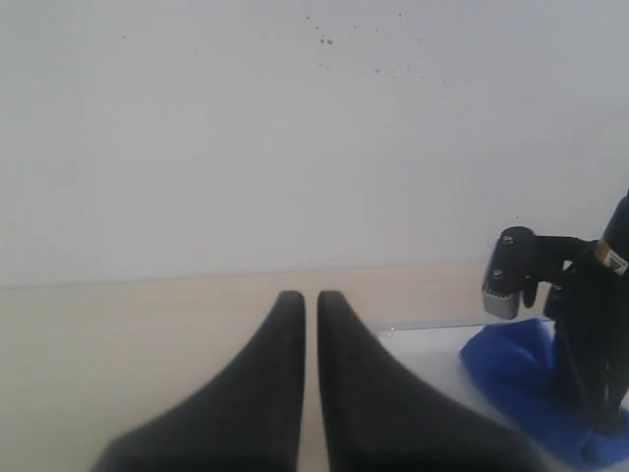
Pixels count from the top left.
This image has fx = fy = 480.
What's the range from the camera to the cloth near (x=521, y=369)?
Answer:
Approximately 423 mm
What's the range from the camera to point (x=144, y=45)?
Answer:
Approximately 577 mm
What's the range from the camera to point (x=197, y=279)?
Answer:
Approximately 700 mm
What's the range from the camera to point (x=509, y=394)?
Answer:
Approximately 412 mm
What's the range from the camera to point (x=459, y=160)?
Answer:
Approximately 684 mm
What's the range from the camera to point (x=500, y=413)?
Answer:
Approximately 410 mm
Estimate depth: point (x=231, y=254).
Answer:
Approximately 699 mm
Depth of point (x=543, y=108) from the viewer?
Answer:
Approximately 666 mm
